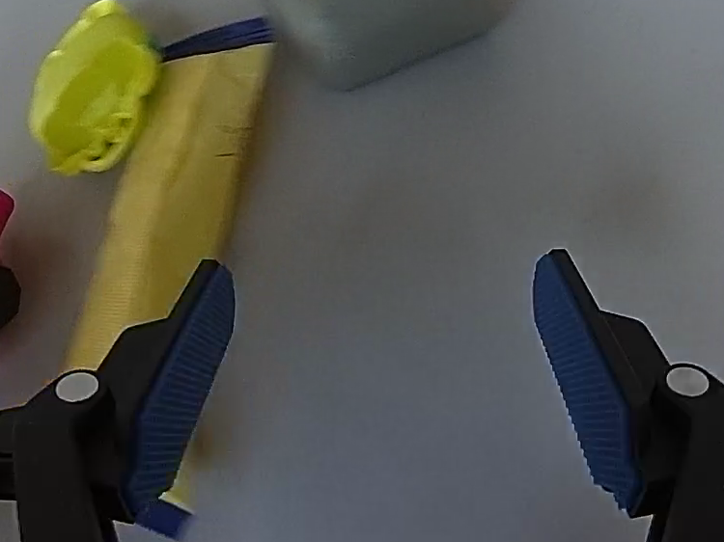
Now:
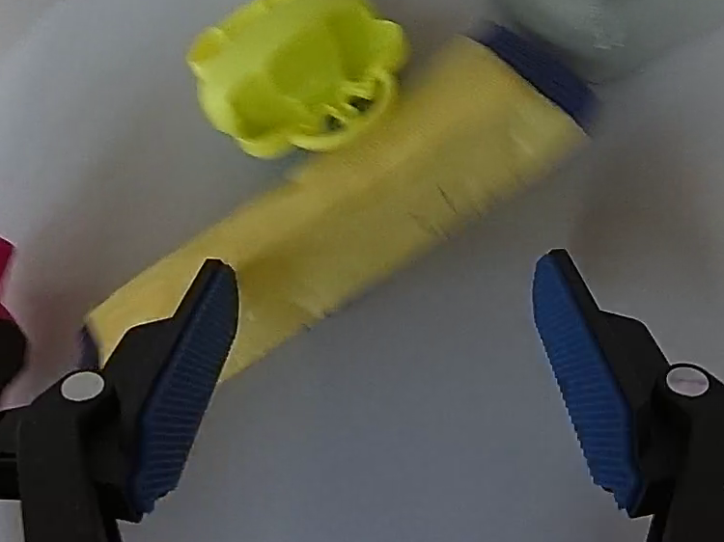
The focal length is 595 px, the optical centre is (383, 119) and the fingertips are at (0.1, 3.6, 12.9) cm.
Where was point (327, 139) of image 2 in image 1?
[104, 159]
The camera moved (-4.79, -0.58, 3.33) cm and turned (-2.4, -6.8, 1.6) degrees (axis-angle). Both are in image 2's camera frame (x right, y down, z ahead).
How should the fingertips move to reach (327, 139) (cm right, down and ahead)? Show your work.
Same point in image 1: (104, 159)
Lens distortion: too large to triangulate
Estimated depth ≈ 14.3 cm
Right of the camera = (x − centre x) × depth / focal length = (327 − 383) × 14.3 / 595 = -1.3 cm
Down from the camera = (y − centre y) × depth / focal length = (139 − 119) × 14.3 / 595 = 0.5 cm
From the fingertips = (right, down, depth) − fingertips = (-1.3, 0.5, 14.3) − (0.1, 3.6, 12.9) = (-1.4, -3.1, 1.4) cm
Between the fingers? no
